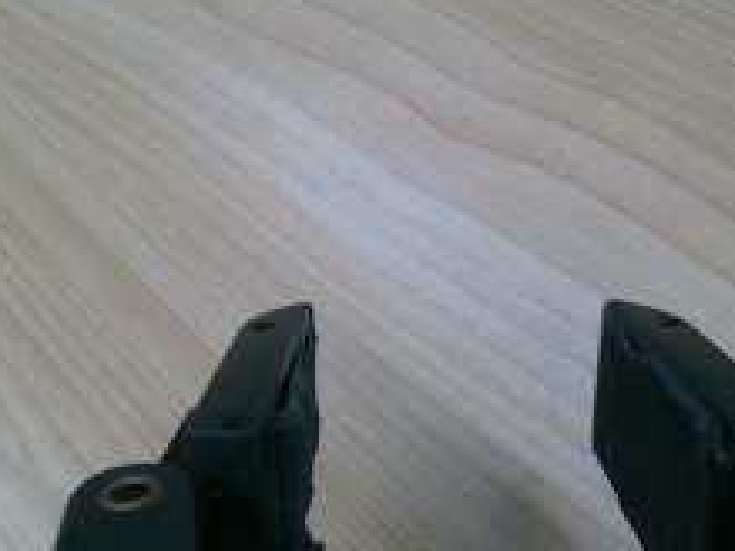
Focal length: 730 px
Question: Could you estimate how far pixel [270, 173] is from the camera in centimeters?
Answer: 16.0

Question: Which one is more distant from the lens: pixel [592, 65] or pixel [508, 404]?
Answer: pixel [592, 65]

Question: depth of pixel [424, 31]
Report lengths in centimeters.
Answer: 17.9

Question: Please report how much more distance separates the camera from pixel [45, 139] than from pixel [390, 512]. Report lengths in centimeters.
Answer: 4.7

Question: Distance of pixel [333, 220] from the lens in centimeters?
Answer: 15.3

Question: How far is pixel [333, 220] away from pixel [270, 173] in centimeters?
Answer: 1.9

